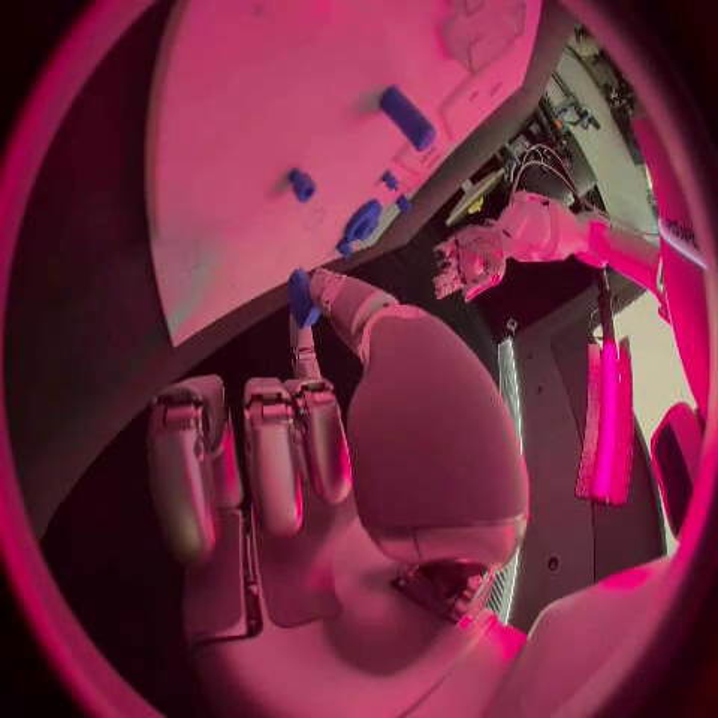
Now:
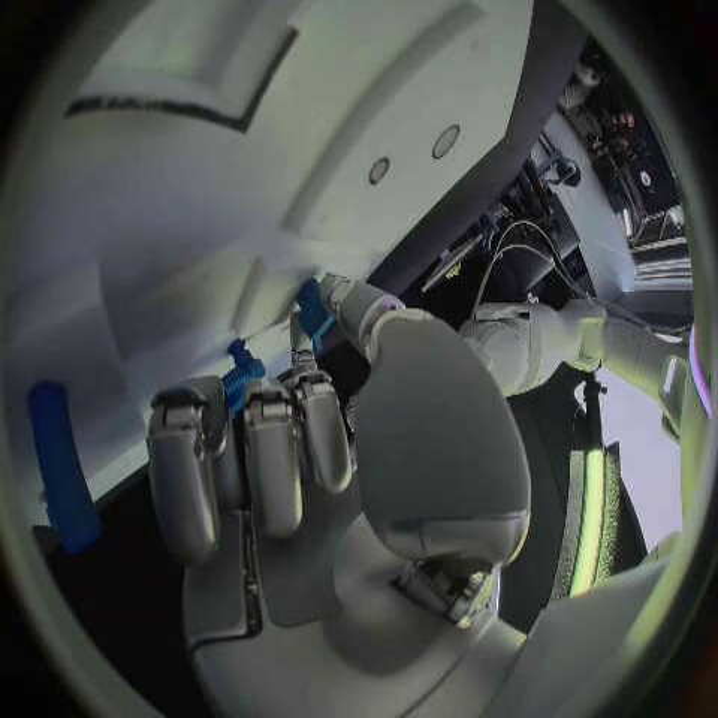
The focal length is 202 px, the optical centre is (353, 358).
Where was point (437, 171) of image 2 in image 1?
[487, 102]
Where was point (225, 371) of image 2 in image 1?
[365, 200]
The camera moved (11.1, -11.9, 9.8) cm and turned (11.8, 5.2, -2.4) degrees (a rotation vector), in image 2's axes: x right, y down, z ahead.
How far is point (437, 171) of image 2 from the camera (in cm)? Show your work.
Same point in image 1: (487, 102)
Lens distortion: too large to triangulate
Depth: about 11.5 cm
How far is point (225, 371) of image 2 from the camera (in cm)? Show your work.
Same point in image 1: (365, 200)
Lens distortion: too large to triangulate
Depth: about 15.4 cm
